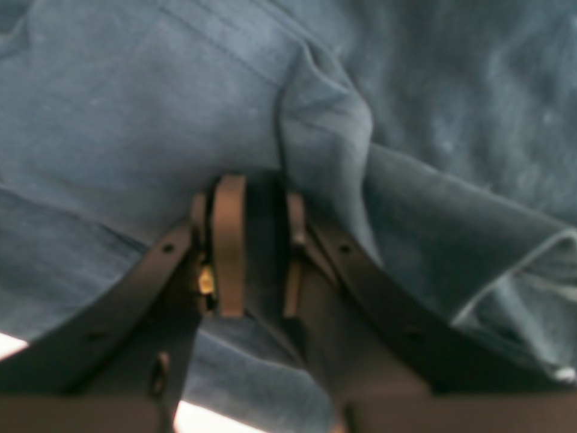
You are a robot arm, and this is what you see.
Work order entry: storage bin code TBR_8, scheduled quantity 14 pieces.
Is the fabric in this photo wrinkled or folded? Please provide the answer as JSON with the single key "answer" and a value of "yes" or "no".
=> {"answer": "yes"}
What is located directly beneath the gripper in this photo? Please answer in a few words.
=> A crumpled dark blue-grey fabric
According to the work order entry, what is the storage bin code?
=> The storage bin code is TBR_8.
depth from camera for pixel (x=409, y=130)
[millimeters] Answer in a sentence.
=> The depth of pixel (x=409, y=130) is 116 mm.
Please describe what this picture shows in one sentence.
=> The picture shows a close-up view of a robot gripper positioned over a crumpled, dark blue-grey piece of fabric, with small patches of a bright, pale surface visible near the lower left.
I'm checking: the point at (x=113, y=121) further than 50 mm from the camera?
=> Yep.
